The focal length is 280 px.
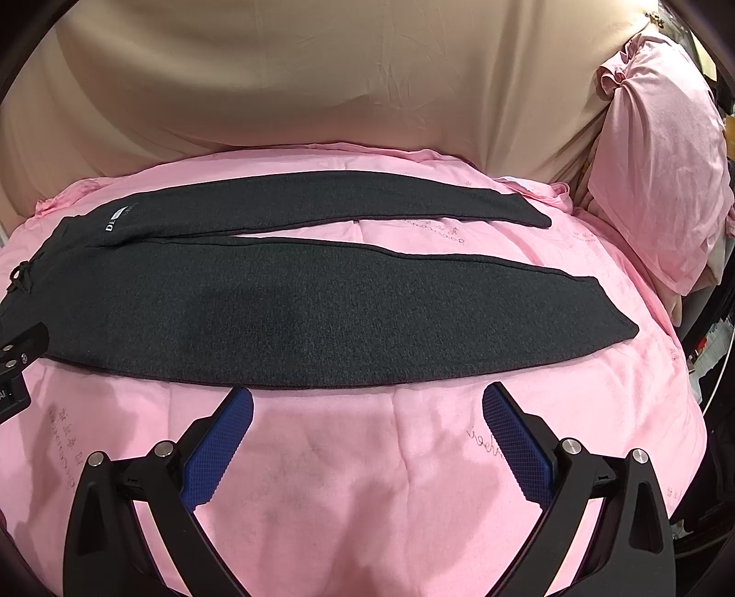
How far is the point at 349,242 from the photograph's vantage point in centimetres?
28.7

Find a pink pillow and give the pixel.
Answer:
(662,161)

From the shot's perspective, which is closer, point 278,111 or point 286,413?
point 286,413

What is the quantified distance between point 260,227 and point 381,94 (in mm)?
312

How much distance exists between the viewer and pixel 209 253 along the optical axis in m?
0.26

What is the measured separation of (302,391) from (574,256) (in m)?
0.40

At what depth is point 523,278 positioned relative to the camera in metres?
0.28

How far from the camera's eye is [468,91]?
369 mm

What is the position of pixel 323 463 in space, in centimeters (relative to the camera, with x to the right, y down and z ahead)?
(-2.4, 8.4, 13.7)

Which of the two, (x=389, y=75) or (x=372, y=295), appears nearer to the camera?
(x=372, y=295)

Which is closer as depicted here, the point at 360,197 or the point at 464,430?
the point at 464,430

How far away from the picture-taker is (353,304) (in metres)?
0.23

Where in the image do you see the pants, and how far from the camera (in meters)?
(322,322), 0.209 meters

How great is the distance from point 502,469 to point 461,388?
0.206 feet

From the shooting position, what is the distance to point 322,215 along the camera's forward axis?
0.32 m

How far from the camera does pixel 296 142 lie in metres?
0.46

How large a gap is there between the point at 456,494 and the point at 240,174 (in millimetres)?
522

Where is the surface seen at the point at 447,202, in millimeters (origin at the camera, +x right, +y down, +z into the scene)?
(113, -152, 382)

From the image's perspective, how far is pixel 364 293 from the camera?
23.7 centimetres
